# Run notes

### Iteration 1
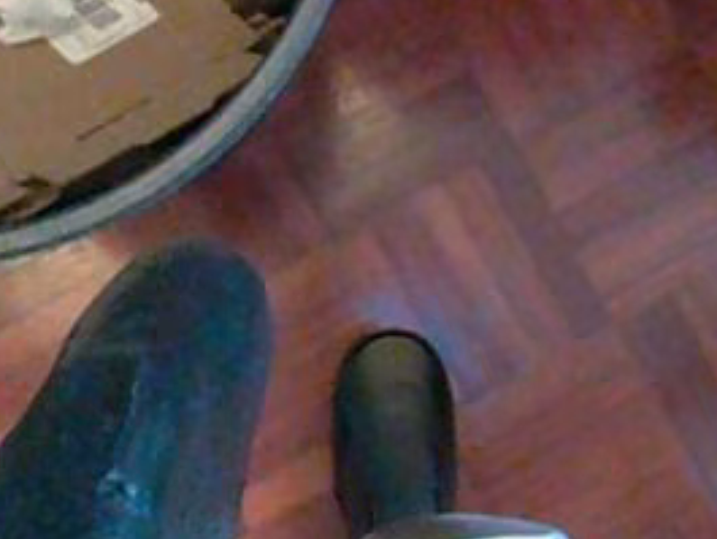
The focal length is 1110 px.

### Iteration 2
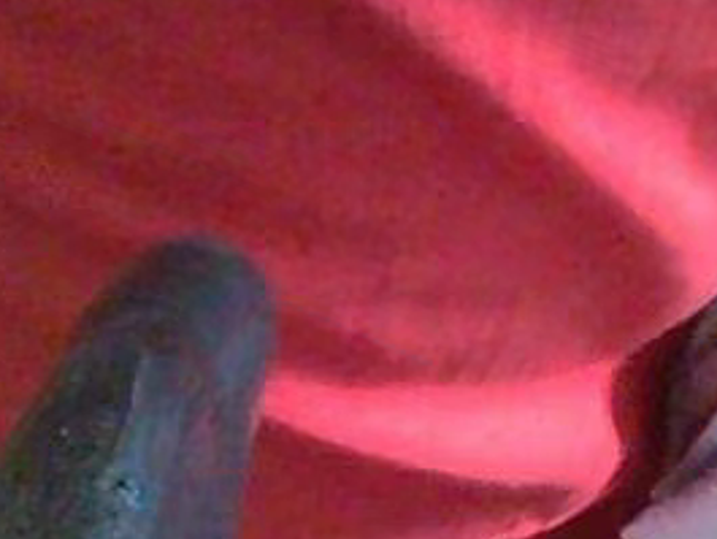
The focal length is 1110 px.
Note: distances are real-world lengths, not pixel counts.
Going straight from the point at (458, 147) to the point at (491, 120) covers 0.7 centimetres.
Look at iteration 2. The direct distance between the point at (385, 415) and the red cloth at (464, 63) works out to 10.9 centimetres.
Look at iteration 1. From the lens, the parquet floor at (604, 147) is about 64.3 centimetres away.
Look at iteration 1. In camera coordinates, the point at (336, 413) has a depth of 62.3 centimetres.
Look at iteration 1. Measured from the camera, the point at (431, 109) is 64.0 centimetres away.
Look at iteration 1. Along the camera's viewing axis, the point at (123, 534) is 6.5 centimetres out.
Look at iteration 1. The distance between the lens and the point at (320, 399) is 63.8 centimetres.
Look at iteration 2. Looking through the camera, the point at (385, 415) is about 24.1 centimetres away.
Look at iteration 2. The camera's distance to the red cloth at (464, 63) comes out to 15.0 centimetres.
